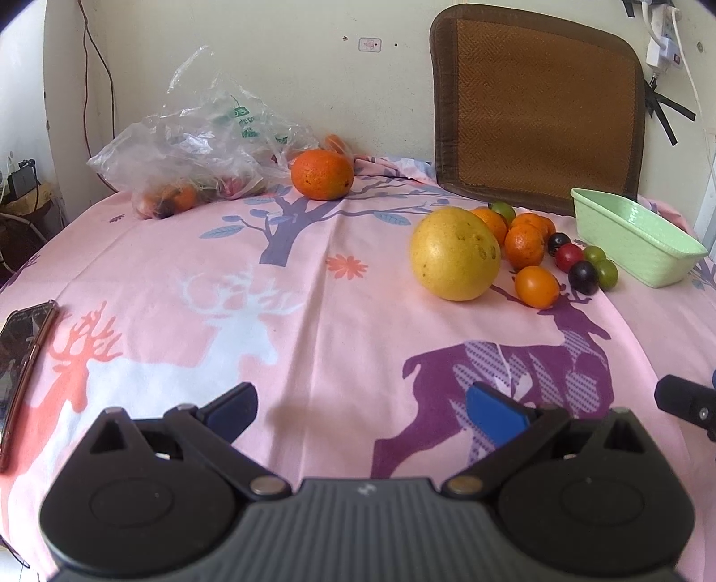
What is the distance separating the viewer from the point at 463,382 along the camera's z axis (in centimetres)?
17.2

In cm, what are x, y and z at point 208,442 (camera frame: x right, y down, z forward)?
(-4.0, 3.4, 7.3)

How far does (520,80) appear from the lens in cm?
38.1

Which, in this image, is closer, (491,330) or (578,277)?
(491,330)

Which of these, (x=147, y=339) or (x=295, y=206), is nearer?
(x=147, y=339)

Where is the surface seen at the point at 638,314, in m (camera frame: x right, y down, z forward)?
(0.241, 0.005, 0.222)

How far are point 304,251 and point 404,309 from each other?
106mm

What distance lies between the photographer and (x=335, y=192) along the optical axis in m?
0.362

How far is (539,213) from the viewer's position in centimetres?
40.7

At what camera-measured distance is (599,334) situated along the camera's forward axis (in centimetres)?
20.2

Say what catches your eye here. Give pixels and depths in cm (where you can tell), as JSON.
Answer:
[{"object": "large yellow grapefruit", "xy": [454, 253], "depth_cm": 19.5}, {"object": "brown woven cushion", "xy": [537, 103], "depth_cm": 39.6}, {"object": "big orange", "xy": [322, 173], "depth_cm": 34.7}, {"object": "empty green basket", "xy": [636, 237], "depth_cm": 25.0}, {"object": "phone", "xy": [23, 358]}, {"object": "clear plastic bag", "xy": [197, 148]}]

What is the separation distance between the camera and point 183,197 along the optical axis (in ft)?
1.142

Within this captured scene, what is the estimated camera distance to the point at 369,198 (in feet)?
1.283

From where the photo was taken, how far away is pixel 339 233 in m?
0.299

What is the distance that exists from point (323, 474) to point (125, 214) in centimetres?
43.5

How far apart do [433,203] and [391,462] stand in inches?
12.89

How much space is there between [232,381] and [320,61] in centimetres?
48.7

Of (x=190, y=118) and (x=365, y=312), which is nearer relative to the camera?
(x=365, y=312)
